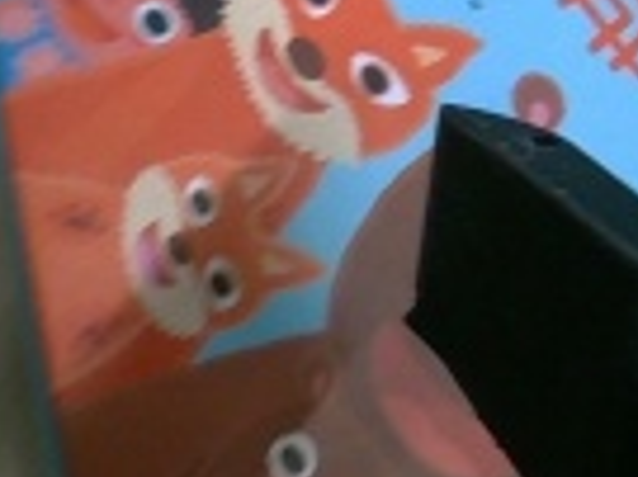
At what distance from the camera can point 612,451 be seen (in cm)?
7.9

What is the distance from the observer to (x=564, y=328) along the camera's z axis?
0.273 ft

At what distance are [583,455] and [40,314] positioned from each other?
0.184 feet

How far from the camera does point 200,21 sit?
0.12m

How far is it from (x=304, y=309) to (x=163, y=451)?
2.3cm

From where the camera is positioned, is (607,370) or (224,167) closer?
(607,370)

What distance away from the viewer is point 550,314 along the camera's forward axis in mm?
85

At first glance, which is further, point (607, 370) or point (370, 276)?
point (370, 276)

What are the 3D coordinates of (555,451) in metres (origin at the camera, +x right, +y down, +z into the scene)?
(0.017, 0.016, 0.086)

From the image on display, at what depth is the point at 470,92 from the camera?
0.14 m

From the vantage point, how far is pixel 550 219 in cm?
8.4

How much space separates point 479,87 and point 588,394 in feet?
0.21

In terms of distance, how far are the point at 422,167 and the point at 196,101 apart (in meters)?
0.03

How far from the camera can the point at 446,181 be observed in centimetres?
9.8

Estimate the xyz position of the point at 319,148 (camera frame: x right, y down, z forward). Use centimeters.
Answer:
(0.0, -1.1, 12.7)

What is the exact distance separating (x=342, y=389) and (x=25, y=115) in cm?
4.5

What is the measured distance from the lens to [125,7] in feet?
0.39

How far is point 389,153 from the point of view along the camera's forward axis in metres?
0.13

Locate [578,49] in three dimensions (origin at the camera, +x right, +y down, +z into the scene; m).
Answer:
(0.034, -0.026, 0.146)

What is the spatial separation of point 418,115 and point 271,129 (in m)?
0.02
